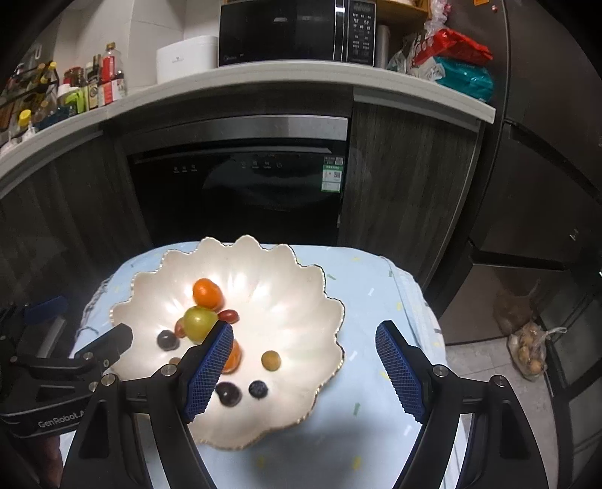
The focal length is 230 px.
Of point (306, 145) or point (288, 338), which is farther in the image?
point (306, 145)

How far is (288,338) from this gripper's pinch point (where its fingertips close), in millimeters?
154

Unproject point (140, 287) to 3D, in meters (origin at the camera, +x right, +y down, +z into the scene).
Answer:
(-0.221, 0.038, 0.253)

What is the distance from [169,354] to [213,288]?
0.108m

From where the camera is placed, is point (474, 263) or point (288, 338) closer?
point (288, 338)

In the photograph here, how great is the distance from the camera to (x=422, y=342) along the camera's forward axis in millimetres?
262

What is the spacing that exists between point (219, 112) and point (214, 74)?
0.307 feet

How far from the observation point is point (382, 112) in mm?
381

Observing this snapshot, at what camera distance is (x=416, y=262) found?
627 millimetres

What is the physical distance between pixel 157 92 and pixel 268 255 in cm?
44.3

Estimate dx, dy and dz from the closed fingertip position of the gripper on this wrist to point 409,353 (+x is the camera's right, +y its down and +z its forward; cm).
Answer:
(4.3, 0.3, -4.5)

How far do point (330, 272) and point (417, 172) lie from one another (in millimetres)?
321

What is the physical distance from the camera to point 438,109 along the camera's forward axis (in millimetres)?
352

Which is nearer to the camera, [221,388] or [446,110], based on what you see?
[221,388]

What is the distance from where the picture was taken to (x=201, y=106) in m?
0.383

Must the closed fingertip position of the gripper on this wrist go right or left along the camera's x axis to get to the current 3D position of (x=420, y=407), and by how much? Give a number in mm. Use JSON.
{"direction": "right", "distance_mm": 40}

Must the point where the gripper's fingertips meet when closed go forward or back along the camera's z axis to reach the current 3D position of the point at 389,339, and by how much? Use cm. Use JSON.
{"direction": "back", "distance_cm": 3.3}

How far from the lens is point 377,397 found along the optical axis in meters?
0.215

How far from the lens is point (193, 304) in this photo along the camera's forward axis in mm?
298

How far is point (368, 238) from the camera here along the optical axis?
586mm

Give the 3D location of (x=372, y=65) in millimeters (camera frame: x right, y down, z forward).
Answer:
(183, -521, 442)

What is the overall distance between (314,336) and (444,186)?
473 mm

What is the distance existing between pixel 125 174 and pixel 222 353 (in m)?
0.666

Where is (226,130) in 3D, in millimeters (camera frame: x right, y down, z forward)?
(-167, -276, 422)

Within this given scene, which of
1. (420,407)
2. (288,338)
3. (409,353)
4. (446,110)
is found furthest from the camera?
(446,110)

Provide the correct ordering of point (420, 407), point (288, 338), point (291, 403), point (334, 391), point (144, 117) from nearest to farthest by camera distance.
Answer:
point (420, 407) → point (291, 403) → point (334, 391) → point (288, 338) → point (144, 117)

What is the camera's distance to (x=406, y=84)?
1.020 ft
